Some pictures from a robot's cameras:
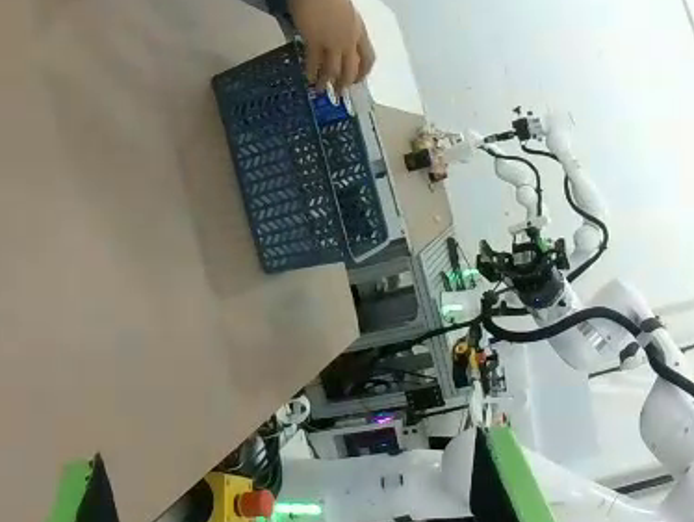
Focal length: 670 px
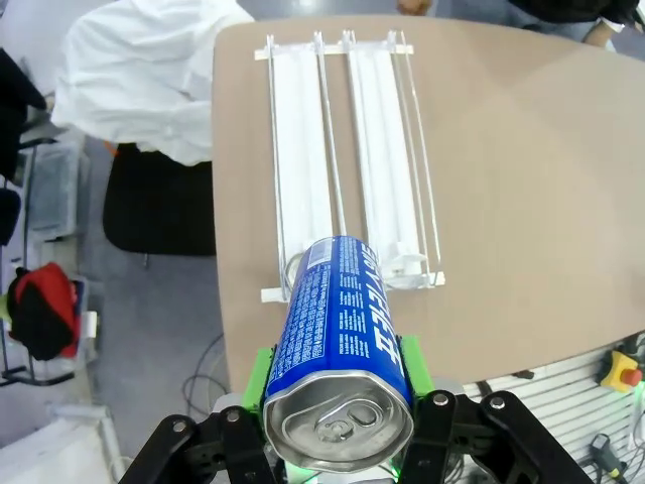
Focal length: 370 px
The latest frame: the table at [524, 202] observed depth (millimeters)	503
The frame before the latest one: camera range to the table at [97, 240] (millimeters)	564
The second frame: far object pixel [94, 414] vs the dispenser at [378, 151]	pixel [94, 414]
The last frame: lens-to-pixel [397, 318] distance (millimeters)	483
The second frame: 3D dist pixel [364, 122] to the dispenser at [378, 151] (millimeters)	48
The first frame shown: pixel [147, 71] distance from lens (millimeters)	704
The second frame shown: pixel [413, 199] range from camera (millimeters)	496
